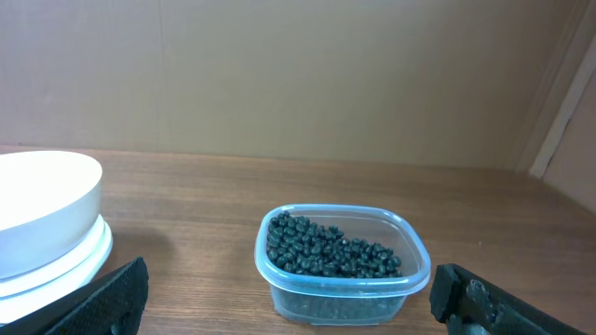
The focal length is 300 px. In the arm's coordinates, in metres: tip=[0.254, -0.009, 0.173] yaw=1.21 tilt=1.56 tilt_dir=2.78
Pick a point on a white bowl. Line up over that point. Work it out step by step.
White bowl: at (50, 180)
Spot straight below the gripper: below the picture
Gap right in the picture ≈ -0.288 m
Gap up in the picture ≈ 0.243 m
Picture right, in the arm's axes = (cos(yaw), sin(yaw)) = (cos(1.21), sin(1.21)) = (0.353, 0.936)
Picture up, in the arm's axes = (-sin(yaw), cos(yaw)) = (-0.936, 0.353)
Move = gap right × picture right + gap up × picture up = -0.288 × (0.353, 0.936) + 0.243 × (-0.936, 0.353) = (-0.329, -0.184) m
New position = tip + move = (0.254, -0.009) + (-0.329, -0.184) = (-0.075, -0.193) m
Distance to move = √((-0.329)² + (-0.184)²) = 0.377 m
Lined up before moving (within 0.02 m)? 0.377 ≥ 0.02, so no
